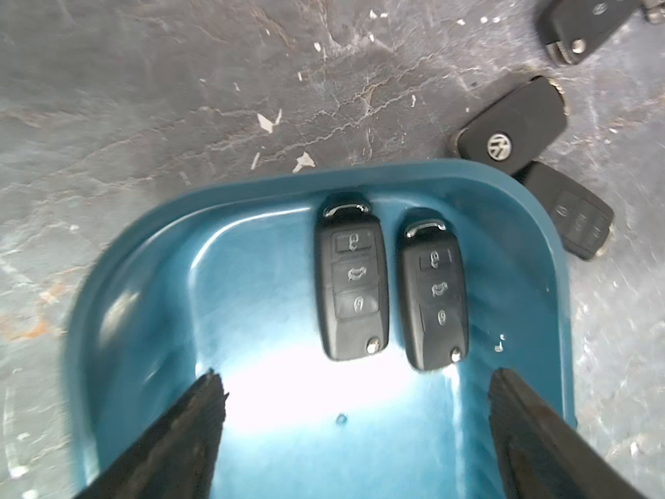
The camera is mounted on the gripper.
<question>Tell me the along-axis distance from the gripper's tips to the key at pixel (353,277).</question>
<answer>6.2 cm</answer>
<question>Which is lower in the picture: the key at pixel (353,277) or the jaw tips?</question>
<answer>the jaw tips</answer>
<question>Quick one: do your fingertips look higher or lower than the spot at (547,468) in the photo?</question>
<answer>higher</answer>
